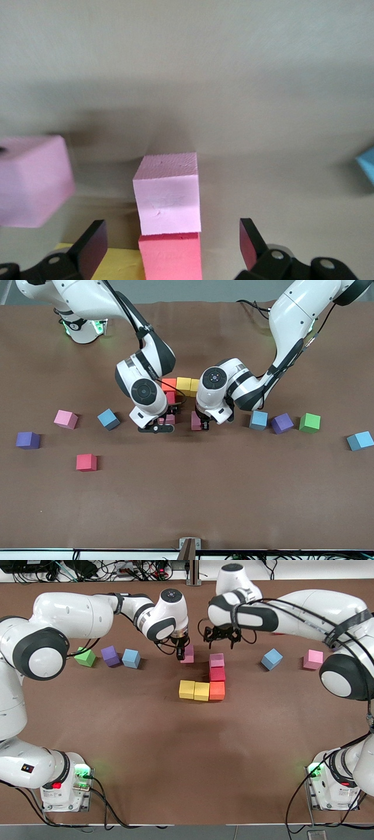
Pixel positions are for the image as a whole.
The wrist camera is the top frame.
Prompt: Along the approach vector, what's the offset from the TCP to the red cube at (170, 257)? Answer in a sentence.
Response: The approach depth from the fingertips to the red cube at (170, 257) is about 6.1cm.

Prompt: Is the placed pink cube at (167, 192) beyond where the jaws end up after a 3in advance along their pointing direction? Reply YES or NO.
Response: NO.

